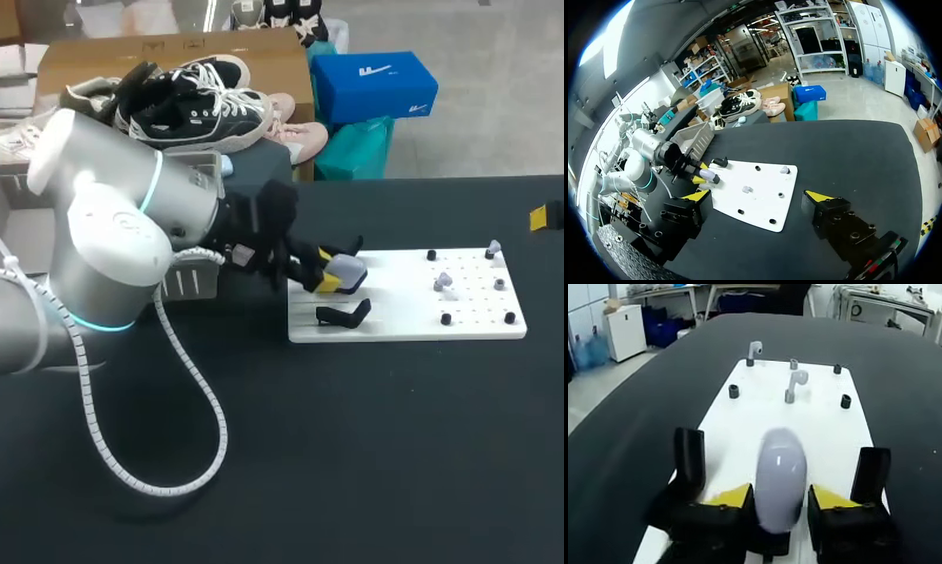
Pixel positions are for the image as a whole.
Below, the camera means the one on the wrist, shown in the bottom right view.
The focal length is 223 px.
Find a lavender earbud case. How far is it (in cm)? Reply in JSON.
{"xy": [780, 474], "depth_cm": 9.0}
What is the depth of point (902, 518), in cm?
13.2
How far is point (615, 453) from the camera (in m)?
0.165
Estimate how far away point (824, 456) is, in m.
0.174
